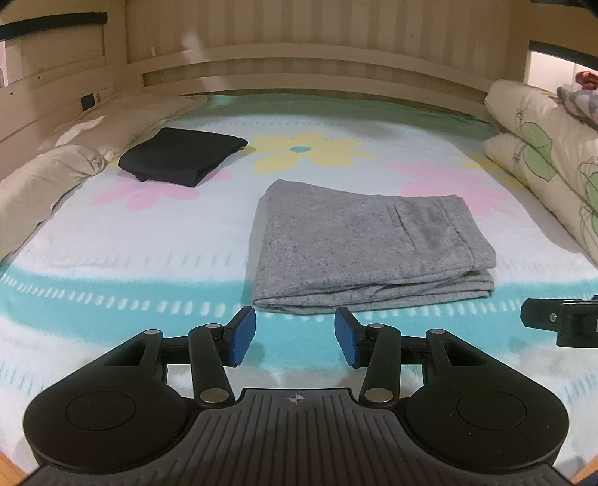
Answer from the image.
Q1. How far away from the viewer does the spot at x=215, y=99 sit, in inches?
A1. 41.1

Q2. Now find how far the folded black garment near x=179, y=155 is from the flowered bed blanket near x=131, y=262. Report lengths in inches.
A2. 11.7

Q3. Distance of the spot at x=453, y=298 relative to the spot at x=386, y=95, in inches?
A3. 41.7

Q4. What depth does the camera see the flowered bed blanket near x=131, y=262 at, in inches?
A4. 13.1

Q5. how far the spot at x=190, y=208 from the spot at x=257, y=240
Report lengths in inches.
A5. 5.8

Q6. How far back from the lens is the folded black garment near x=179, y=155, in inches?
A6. 21.0

